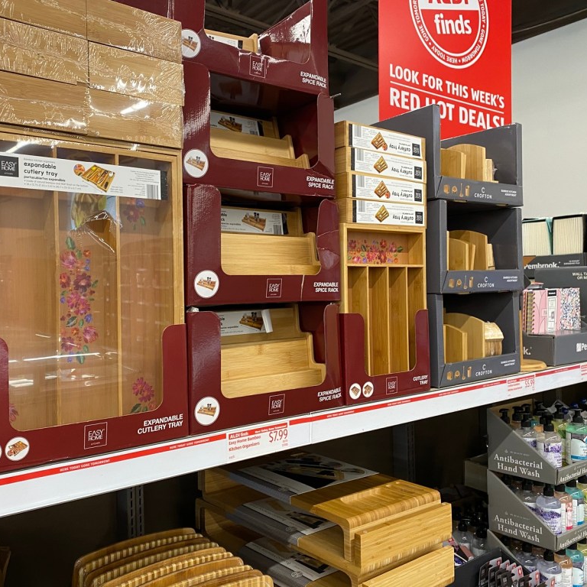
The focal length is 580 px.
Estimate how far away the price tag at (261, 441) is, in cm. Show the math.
Opposite edges: (227, 448), (288, 435)
Physical size ≈ 13.1 cm
Size in pixels = √((288 - 227)² + (448 - 435)²) = 62 px
Distance from the camera = focal length · physical size / size in pixels = 580 · 13.1 / 62 = 122.5 cm
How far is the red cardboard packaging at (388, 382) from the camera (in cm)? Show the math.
Opposite edges: (356, 313), (356, 404)
Physical size ≈ 22.6 cm
Size in pixels = 404 - 313 = 91 px
Distance from the camera = focal length · physical size / size in pixels = 580 · 22.6 / 91 = 144.0 cm
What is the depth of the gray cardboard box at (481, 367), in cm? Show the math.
Opposite edges: (474, 293), (474, 382)
Physical size ≈ 28.3 cm
Size in pixels = 382 - 293 = 89 px
Distance from the camera = focal length · physical size / size in pixels = 580 · 28.3 / 89 = 184.4 cm
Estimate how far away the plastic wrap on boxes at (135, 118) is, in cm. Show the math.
Opposite edges: (87, 111), (183, 125)
Physical size ≈ 17.8 cm
Size in pixels = √((183 - 87)² + (125 - 111)²) = 97 px
Distance from the camera = focal length · physical size / size in pixels = 580 · 17.8 / 97 = 106.4 cm
